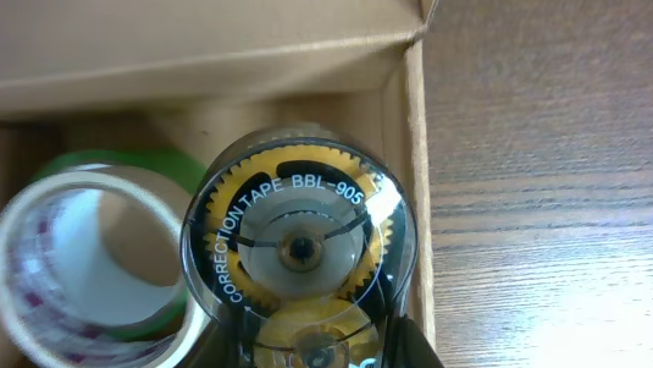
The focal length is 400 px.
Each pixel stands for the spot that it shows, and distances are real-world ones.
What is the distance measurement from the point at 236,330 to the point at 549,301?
194 millimetres

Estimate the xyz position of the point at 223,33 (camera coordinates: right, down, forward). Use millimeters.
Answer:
(-29, -43, 113)

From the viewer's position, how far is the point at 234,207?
0.274 feet

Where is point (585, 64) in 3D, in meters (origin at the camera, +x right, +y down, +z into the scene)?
(0.128, -0.059, 0.199)

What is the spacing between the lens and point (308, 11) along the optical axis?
111 mm

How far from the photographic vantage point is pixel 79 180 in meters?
0.148

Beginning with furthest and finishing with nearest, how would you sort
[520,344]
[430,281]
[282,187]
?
[520,344]
[430,281]
[282,187]

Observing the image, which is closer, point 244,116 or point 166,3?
point 166,3

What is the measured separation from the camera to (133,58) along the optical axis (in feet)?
0.376

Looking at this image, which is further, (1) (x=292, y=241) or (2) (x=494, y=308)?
(2) (x=494, y=308)

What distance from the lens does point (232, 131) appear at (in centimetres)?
21.4

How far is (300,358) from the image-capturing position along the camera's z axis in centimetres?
8.6

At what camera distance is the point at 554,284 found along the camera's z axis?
0.213 metres

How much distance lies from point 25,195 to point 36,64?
0.061 m

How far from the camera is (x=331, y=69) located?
134 millimetres

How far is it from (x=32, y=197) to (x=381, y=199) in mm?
143

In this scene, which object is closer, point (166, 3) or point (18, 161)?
point (166, 3)

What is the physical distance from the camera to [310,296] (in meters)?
0.085

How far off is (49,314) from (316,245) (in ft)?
0.509

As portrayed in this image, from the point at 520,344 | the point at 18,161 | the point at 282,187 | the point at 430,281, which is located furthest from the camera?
the point at 520,344

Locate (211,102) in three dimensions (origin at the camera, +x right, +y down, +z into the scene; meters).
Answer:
(-0.058, -0.041, 0.200)

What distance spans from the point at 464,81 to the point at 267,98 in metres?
0.102

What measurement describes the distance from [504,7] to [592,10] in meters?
0.041
